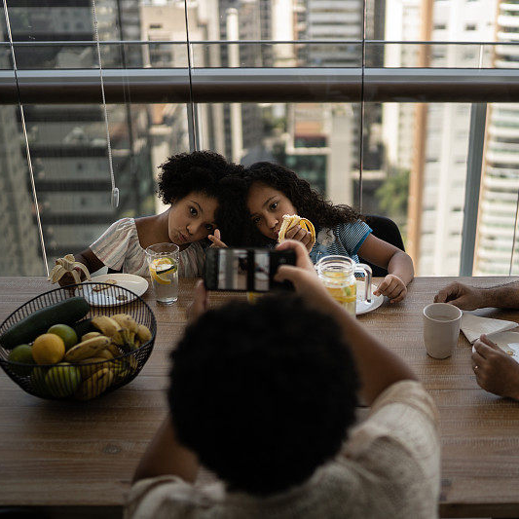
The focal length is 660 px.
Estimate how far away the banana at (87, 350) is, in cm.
128.0
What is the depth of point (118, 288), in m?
1.803
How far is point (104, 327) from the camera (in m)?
1.356
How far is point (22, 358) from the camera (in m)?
1.268
